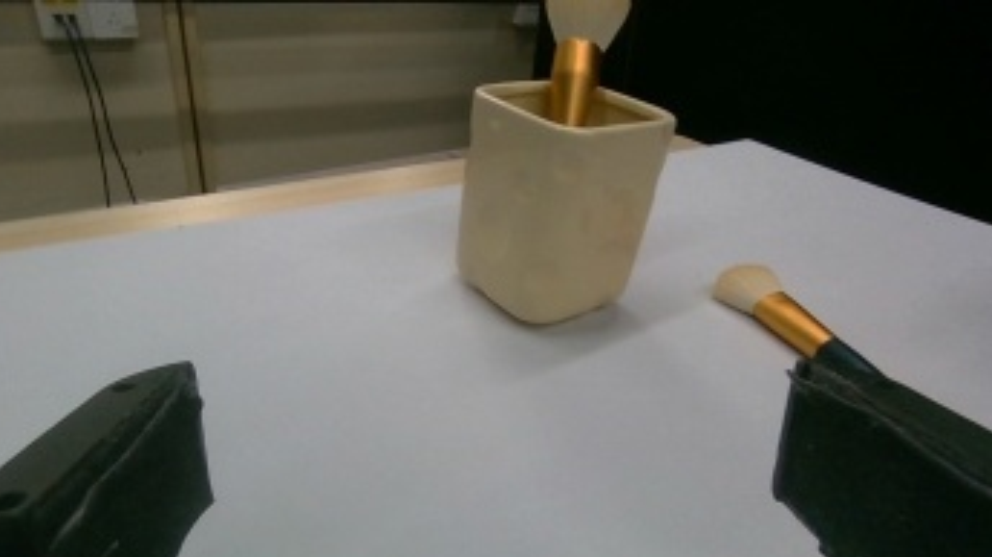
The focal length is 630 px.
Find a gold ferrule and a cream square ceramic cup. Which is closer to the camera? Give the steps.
Gold ferrule: pixel (780, 313), depth ≈ 34.9 cm
Cream square ceramic cup: pixel (560, 180), depth ≈ 28.5 cm
Comparison: 28.5 < 34.9
Closer to the camera: cream square ceramic cup
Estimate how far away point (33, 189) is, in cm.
126.0
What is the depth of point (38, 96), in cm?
118.4
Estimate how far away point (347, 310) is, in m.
0.340
